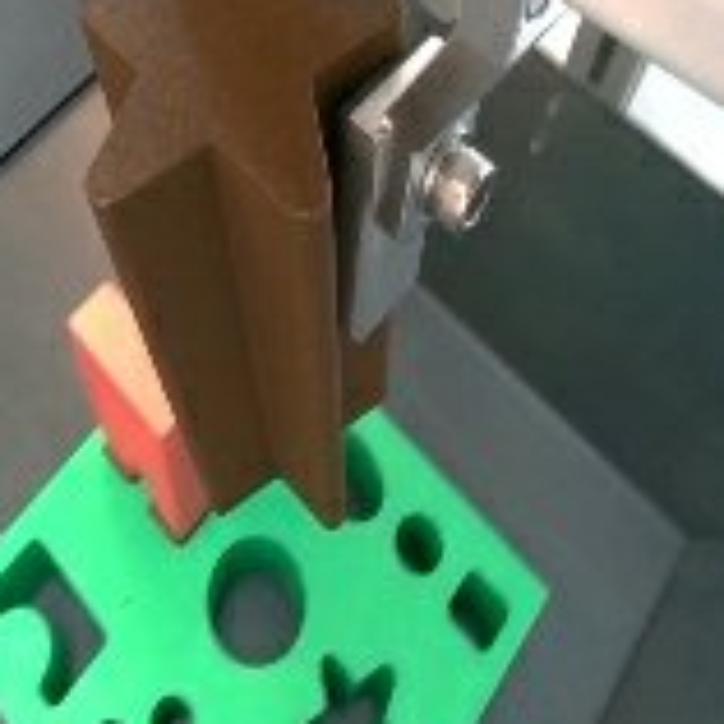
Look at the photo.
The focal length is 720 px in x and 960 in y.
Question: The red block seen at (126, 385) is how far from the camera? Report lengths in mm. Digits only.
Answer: 300

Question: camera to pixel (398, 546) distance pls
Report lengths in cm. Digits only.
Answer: 43.4

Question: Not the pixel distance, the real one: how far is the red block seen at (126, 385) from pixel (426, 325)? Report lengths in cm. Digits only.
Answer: 25.7

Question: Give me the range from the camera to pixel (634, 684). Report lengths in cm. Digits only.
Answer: 42.7

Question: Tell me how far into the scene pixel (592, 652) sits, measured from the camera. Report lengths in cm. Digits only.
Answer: 44.3

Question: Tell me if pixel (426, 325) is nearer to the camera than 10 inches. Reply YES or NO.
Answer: NO.

